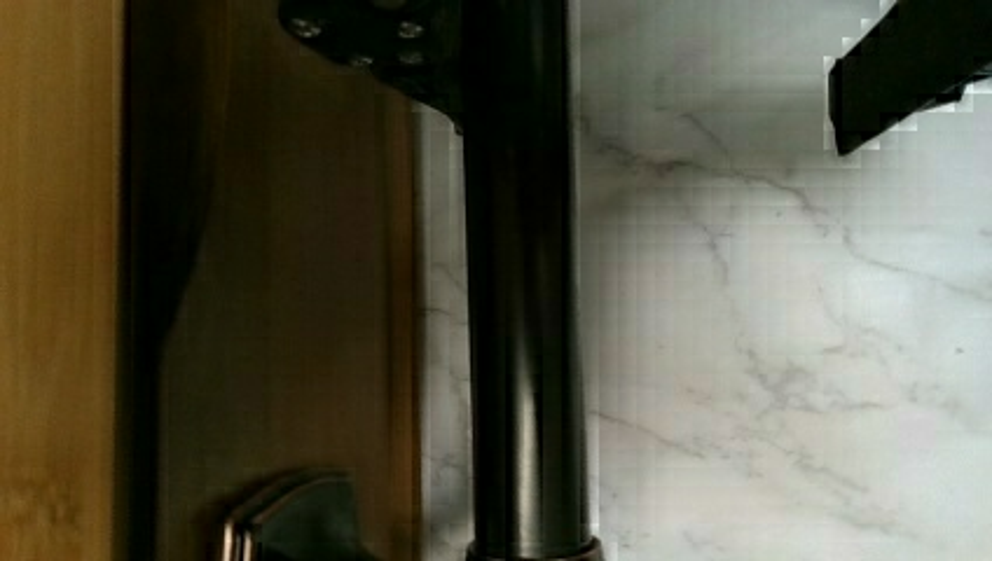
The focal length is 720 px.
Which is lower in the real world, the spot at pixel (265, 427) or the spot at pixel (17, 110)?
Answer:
spot at pixel (265, 427)
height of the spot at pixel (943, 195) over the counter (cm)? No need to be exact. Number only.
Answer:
0
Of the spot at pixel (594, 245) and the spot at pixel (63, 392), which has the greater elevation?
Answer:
spot at pixel (63, 392)
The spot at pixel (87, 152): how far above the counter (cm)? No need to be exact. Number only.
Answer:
13
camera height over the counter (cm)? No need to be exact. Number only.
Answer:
21
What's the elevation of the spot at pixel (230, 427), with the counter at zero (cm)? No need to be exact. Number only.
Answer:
10
